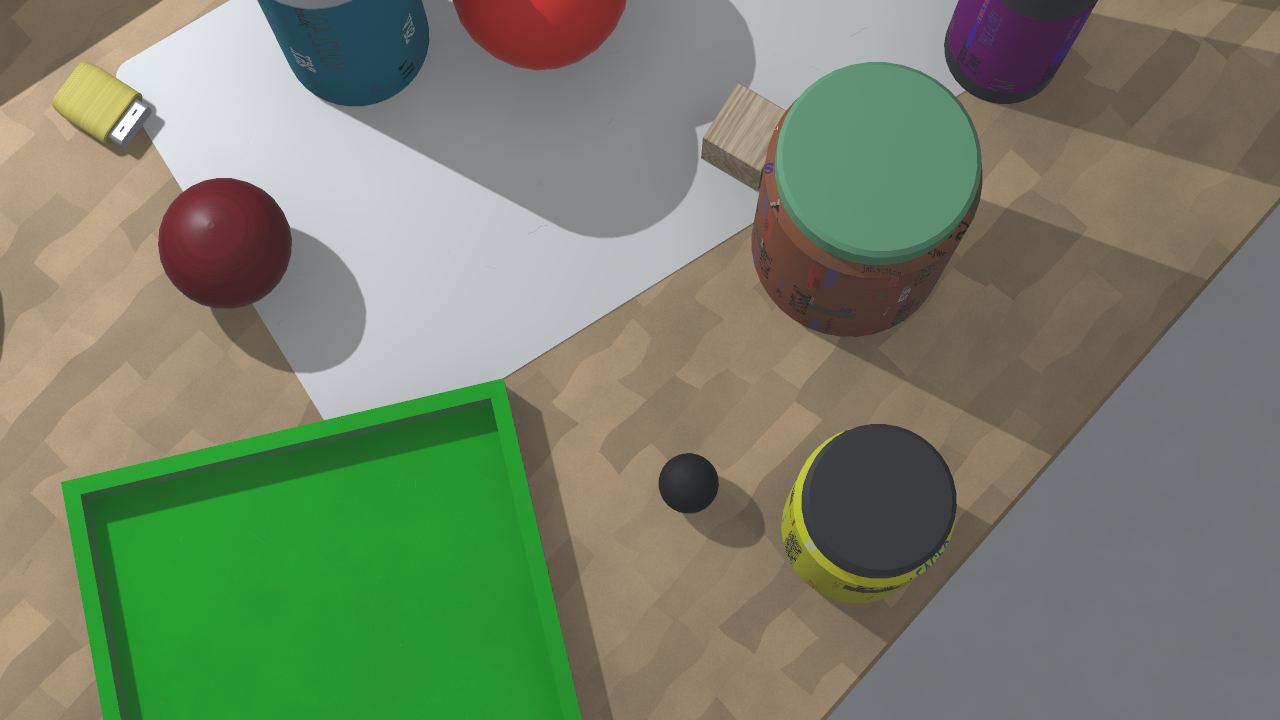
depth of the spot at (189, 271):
818 mm
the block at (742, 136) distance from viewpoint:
849 mm
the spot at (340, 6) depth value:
771 mm
